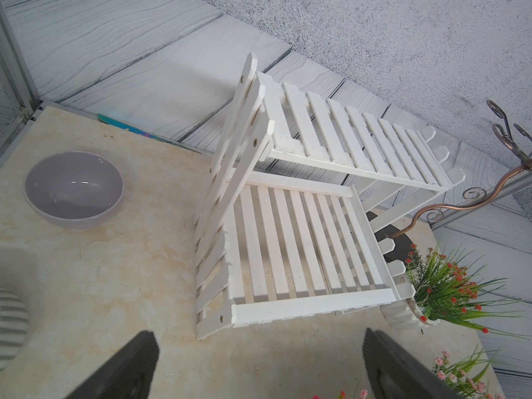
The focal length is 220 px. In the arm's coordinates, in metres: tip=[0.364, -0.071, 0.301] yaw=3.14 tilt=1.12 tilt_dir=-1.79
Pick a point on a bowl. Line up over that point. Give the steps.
Bowl: at (73, 186)
Going straight down, the gripper lands at: (169, 364)
Offset right in the image ≈ -0.193 m
Offset up in the image ≈ 0.218 m
Image right, in the arm's axes = (cos(yaw), sin(yaw)) = (cos(3.14), sin(3.14)) = (-1.000, 0.002)
Image up, in the arm's axes = (-sin(yaw), cos(yaw)) = (-0.002, -1.000)
Move = offset right × image right + offset up × image up = -0.193 × (-1.000, 0.002) + 0.218 × (-0.002, -1.000) = (0.193, -0.218) m
New position = tip + move = (0.364, -0.071) + (0.193, -0.218) = (0.557, -0.289) m
Length of the move = √(0.193² + (-0.218)²) = 0.291 m
Already lined up (within 0.02 m)? 0.291 ≥ 0.02, so no
